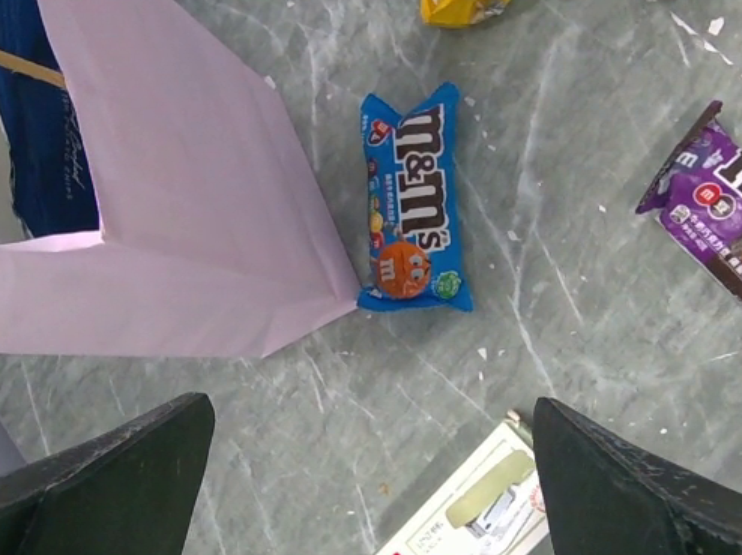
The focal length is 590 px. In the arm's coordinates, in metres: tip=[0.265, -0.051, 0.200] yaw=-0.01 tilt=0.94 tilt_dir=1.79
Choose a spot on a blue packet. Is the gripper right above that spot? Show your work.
Blue packet: pixel (410, 149)
Where the gripper would land: (505, 386)
Error right in the image ≈ -0.045 m
Error up in the image ≈ 0.129 m
Image right, in the arm's axes = (cos(yaw), sin(yaw)) = (cos(-0.01), sin(-0.01)) = (1.000, -0.010)
Image up, in the arm's axes = (-sin(yaw), cos(yaw)) = (0.010, 1.000)
Move = error right × image right + error up × image up = -0.045 × (1.000, -0.010) + 0.129 × (0.010, 1.000) = (-0.044, 0.129) m
Goal = tip + move = (0.265, -0.051) + (-0.044, 0.129) = (0.221, 0.078) m
Length of the move = √((-0.044)² + 0.129²) = 0.136 m
Lined up (within 0.02 m)? 0.136 ≥ 0.02, so no
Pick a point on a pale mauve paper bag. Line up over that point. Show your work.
Pale mauve paper bag: pixel (217, 258)
Where the gripper would land: (505, 386)
Error right in the image ≈ -0.081 m
Error up in the image ≈ 0.050 m
Image right, in the arm's axes = (cos(yaw), sin(yaw)) = (cos(-0.01), sin(-0.01)) = (1.000, -0.010)
Image up, in the arm's axes = (-sin(yaw), cos(yaw)) = (0.010, 1.000)
Move = error right × image right + error up × image up = -0.081 × (1.000, -0.010) + 0.050 × (0.010, 1.000) = (-0.081, 0.051) m
Goal = tip + move = (0.265, -0.051) + (-0.081, 0.051) = (0.184, 0.000) m
Length of the move = √((-0.081)² + 0.051²) = 0.096 m
Already lined up (within 0.02 m)? 0.096 ≥ 0.02, so no
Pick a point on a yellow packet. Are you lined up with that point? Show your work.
Yellow packet: pixel (452, 0)
Where the gripper would land: (505, 386)
Error right in the image ≈ -0.021 m
Error up in the image ≈ 0.206 m
Image right, in the arm's axes = (cos(yaw), sin(yaw)) = (cos(-0.01), sin(-0.01)) = (1.000, -0.010)
Image up, in the arm's axes = (-sin(yaw), cos(yaw)) = (0.010, 1.000)
Move = error right × image right + error up × image up = -0.021 × (1.000, -0.010) + 0.206 × (0.010, 1.000) = (-0.019, 0.206) m
Goal = tip + move = (0.265, -0.051) + (-0.019, 0.206) = (0.246, 0.155) m
Length of the move = √((-0.019)² + 0.206²) = 0.207 m
Lined up (within 0.02 m)? 0.207 ≥ 0.02, so no
